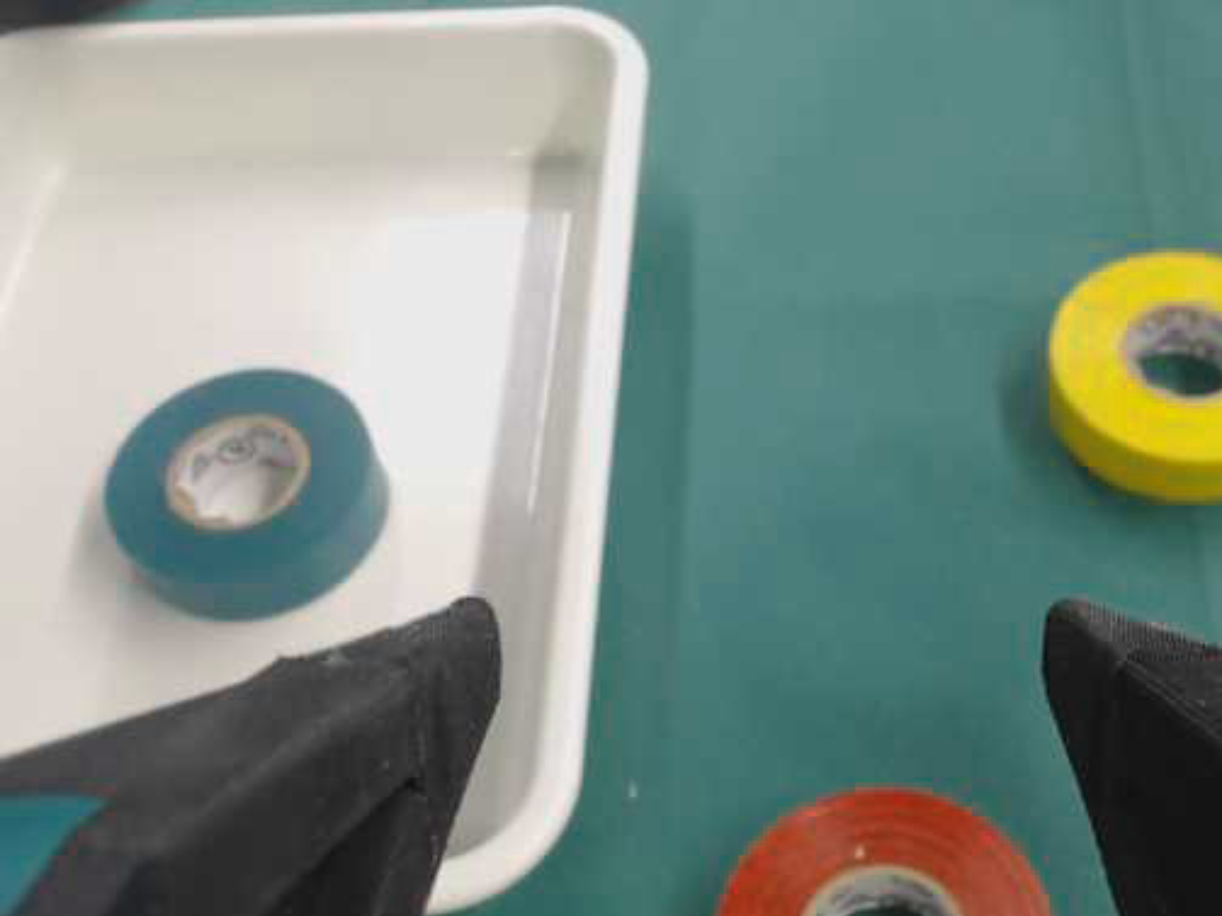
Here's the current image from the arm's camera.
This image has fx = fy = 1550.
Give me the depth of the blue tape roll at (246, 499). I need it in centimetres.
~42.8 cm.

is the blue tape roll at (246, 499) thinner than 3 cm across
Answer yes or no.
No.

